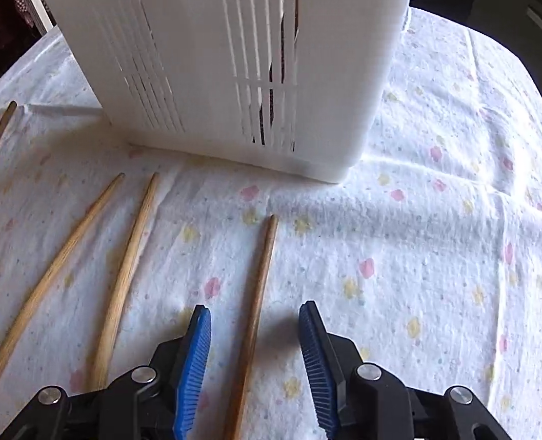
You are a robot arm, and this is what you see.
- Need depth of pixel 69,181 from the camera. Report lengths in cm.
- Roughly 16.2 cm
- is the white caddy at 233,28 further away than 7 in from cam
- No
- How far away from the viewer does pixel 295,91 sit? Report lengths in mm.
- Roughly 108 mm
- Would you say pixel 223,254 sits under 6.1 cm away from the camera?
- No
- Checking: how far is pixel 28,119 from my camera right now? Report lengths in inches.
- Roughly 7.7 in
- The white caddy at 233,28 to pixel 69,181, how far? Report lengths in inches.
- Roughly 5.4 in
